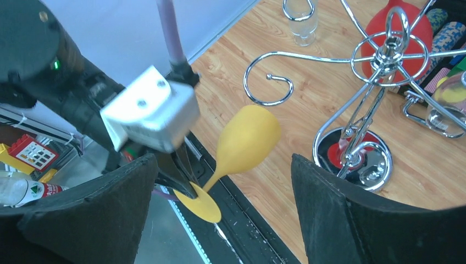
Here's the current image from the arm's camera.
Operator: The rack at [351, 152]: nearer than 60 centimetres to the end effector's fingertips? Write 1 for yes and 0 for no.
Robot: 1
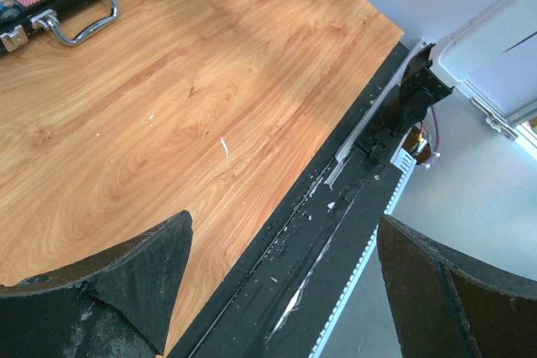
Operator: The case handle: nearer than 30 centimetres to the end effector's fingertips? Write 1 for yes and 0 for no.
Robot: 0
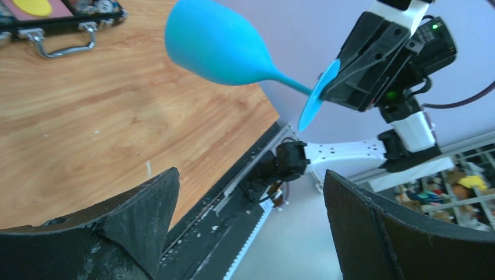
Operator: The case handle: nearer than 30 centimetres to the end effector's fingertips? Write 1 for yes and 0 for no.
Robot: 0
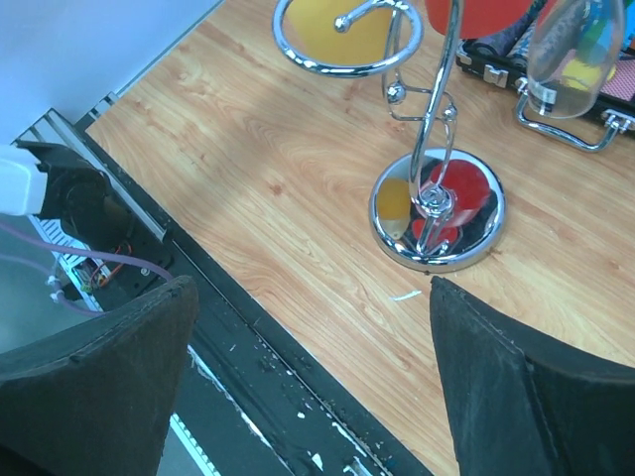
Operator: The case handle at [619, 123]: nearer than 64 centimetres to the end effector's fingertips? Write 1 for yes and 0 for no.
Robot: 1
